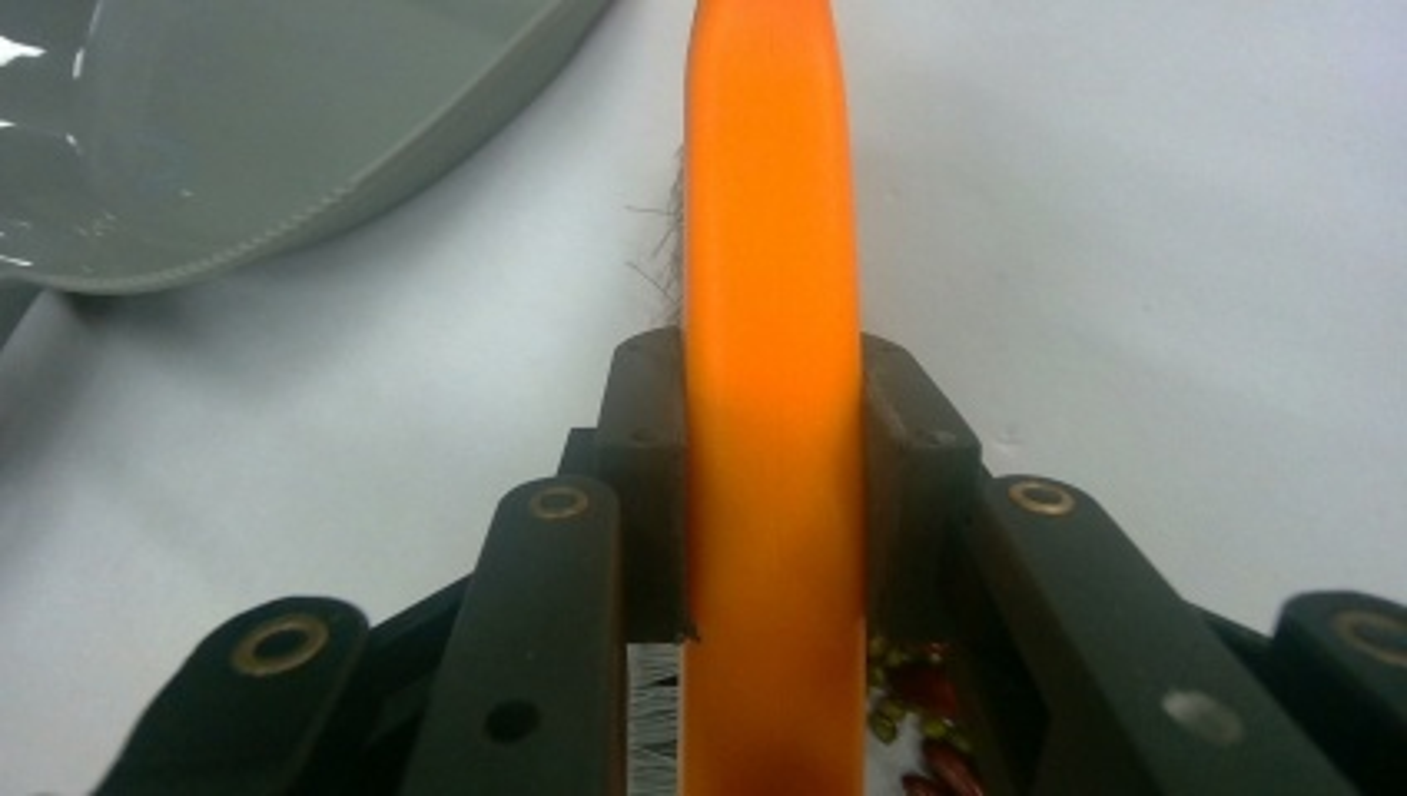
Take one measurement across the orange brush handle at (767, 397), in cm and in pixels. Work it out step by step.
Physical size ~ 1.7 cm
Endpoints: (687, 397), (856, 398)
Size in pixels = sqrt((856 - 687)**2 + (398 - 397)**2) = 169 px
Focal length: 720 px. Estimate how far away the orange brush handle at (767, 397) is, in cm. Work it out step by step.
Depth = focal length * physical size / size in pixels = 720 * 1.7 / 169 = 7.2 cm
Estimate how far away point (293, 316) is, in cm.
17.9
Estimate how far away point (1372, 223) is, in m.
0.135
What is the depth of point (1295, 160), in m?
0.140
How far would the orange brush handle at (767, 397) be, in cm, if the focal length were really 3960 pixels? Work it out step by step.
Depth = focal length * physical size / size in pixels = 3960 * 1.7 / 169 = 39.8 cm
